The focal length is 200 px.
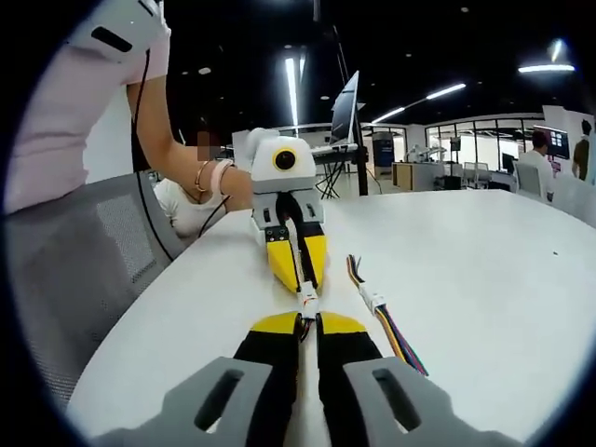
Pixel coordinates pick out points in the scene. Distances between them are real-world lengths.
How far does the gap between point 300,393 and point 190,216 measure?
28.20 inches

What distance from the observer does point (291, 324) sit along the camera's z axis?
0.10 metres

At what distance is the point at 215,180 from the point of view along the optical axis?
303 mm

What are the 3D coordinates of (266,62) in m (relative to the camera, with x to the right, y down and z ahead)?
(-0.563, -2.511, 2.183)

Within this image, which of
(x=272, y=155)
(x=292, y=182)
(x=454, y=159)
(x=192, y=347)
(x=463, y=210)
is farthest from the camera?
(x=454, y=159)

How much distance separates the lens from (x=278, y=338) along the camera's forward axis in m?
0.08

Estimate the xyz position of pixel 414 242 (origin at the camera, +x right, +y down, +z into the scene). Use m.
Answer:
(0.157, 0.022, 0.246)

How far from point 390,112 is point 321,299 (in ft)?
20.11

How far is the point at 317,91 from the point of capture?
11.783 ft

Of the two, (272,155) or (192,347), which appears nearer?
(192,347)

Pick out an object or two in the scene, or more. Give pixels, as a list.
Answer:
- white tabletop (484, 270)

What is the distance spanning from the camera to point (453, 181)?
328.4 centimetres

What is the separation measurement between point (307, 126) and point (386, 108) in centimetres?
235.1

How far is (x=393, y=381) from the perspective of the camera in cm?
4.7

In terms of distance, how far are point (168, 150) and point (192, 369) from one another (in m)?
0.37

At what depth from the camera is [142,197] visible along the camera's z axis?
245 millimetres

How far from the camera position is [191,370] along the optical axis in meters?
0.09

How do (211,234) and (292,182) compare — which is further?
(211,234)
